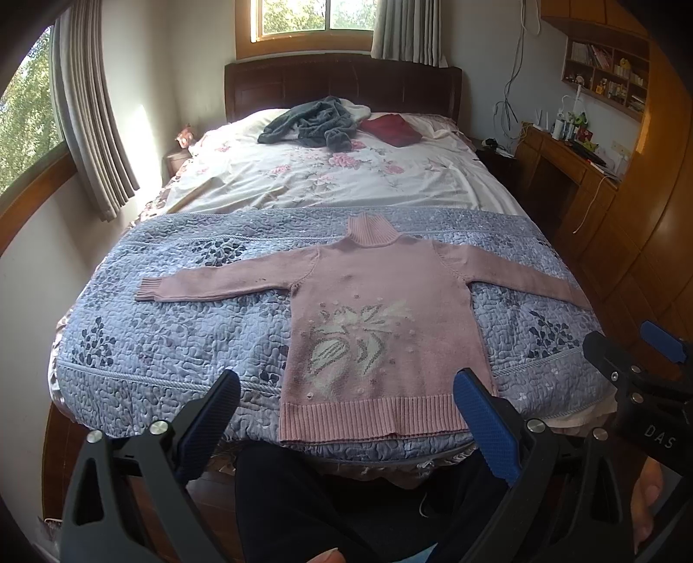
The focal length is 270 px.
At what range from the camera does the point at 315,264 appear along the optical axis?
72.8 centimetres

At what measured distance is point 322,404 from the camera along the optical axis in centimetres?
46.3

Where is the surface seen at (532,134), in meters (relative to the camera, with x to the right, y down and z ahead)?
(1.652, -1.414, 1.599)

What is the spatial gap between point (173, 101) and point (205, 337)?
2.30m

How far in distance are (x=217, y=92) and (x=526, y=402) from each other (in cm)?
264.0

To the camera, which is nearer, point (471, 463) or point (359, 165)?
point (471, 463)

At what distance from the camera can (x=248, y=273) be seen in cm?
68.4

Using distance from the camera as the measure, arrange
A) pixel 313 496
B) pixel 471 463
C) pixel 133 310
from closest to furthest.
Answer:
1. pixel 313 496
2. pixel 471 463
3. pixel 133 310

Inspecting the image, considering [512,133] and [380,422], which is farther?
[512,133]

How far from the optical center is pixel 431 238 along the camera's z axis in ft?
2.60

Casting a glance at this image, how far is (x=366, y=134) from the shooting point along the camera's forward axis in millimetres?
1402

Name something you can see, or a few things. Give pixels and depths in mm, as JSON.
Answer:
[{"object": "blue quilted bedspread", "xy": [173, 338], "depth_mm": 517}, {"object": "pink turtleneck sweater", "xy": [381, 321], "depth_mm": 586}]

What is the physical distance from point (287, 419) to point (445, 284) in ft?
1.61

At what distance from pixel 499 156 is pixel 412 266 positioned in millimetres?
1724

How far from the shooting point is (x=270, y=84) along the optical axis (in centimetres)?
146.7

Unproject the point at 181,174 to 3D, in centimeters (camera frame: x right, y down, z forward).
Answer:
(-87.9, -63.7, 111.1)

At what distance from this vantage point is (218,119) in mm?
1729

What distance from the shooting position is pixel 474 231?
80.9 cm
